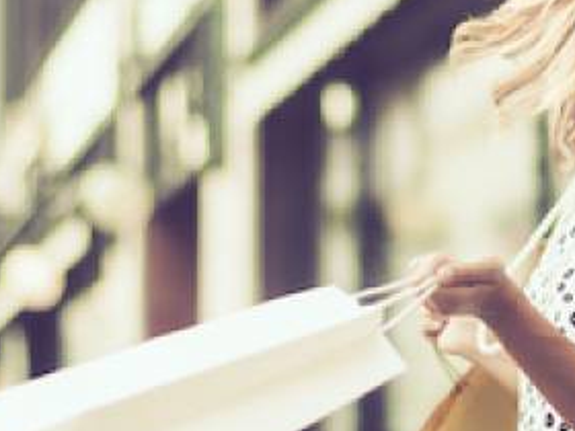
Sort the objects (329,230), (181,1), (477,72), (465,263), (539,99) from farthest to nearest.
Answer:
(181,1)
(329,230)
(477,72)
(539,99)
(465,263)

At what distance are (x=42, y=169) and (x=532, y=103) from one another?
19.8 metres

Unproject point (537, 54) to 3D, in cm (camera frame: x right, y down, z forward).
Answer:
(32, -21, 306)

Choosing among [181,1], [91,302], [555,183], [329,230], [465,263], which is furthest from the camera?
[91,302]

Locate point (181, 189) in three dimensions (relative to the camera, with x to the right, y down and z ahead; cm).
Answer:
(-63, -16, 1430)

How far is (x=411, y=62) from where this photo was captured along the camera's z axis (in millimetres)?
9660

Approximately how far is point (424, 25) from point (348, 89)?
133 cm

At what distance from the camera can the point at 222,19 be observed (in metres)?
12.2

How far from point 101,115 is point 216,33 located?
228 inches

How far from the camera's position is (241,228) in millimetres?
11838

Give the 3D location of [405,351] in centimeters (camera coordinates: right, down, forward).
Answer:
(47, 55, 948)

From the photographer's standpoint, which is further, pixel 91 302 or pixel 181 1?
pixel 91 302

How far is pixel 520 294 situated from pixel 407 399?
7.12 metres

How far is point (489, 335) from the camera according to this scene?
3.18 m

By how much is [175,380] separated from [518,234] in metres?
5.38

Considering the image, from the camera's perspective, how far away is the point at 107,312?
18.7 metres

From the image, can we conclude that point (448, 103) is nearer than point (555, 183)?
No

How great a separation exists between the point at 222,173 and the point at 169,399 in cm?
966

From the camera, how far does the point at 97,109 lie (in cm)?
1844

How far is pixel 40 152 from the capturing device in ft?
76.2

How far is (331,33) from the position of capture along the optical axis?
9.86 meters

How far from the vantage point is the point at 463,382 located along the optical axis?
3204mm

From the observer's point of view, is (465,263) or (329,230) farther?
(329,230)
